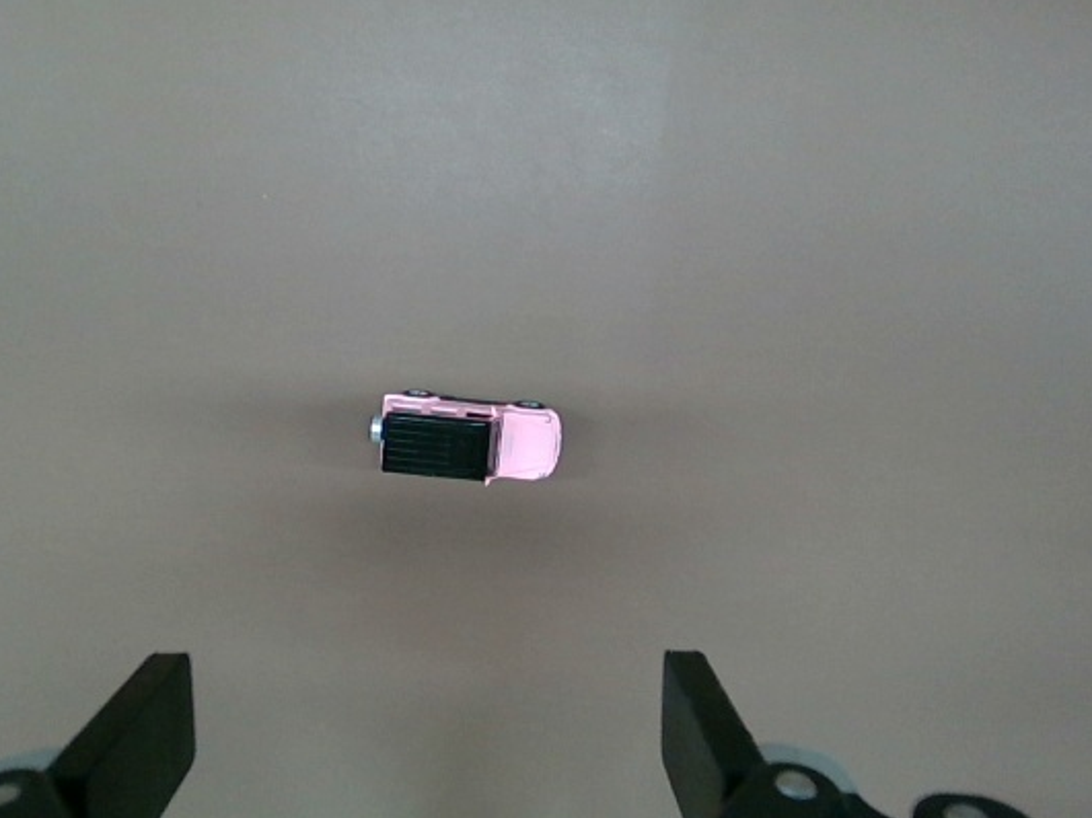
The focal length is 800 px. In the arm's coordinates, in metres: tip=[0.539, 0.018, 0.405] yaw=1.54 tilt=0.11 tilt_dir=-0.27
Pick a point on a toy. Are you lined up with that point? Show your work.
Toy: pixel (484, 440)
Spot straight below the gripper: (480, 341)
Offset right in the picture: about 0.003 m
Offset up in the picture: about -0.058 m
Picture right, in the arm's axes = (cos(yaw), sin(yaw)) = (cos(1.54), sin(1.54)) = (0.031, 1.000)
Picture up, in the arm's axes = (-sin(yaw), cos(yaw)) = (-1.000, 0.031)
Move = offset right * picture right + offset up * picture up = 0.003 * (0.031, 1.000) + (-0.058) * (-1.000, 0.031) = (0.058, 0.001) m
Goal = tip + move = (0.539, 0.018) + (0.058, 0.001) = (0.597, 0.019) m
Length of the move = sqrt(0.058^2 + 0.001^2) = 0.058 m
Lined up (within 0.02 m)? 0.058 >= 0.02, so no
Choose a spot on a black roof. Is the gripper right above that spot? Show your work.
Black roof: pixel (420, 444)
Spot straight below the gripper: (480, 341)
Offset right in the picture: about -0.039 m
Offset up in the picture: about -0.060 m
Picture right, in the arm's axes = (cos(yaw), sin(yaw)) = (cos(1.54), sin(1.54)) = (0.031, 1.000)
Picture up, in the arm's axes = (-sin(yaw), cos(yaw)) = (-1.000, 0.031)
Move = offset right * picture right + offset up * picture up = -0.039 * (0.031, 1.000) + (-0.060) * (-1.000, 0.031) = (0.059, -0.041) m
Goal = tip + move = (0.539, 0.018) + (0.059, -0.041) = (0.598, -0.023) m
Length of the move = sqrt(0.059^2 + (-0.041)^2) = 0.072 m
Lined up (within 0.02 m)? 0.072 >= 0.02, so no
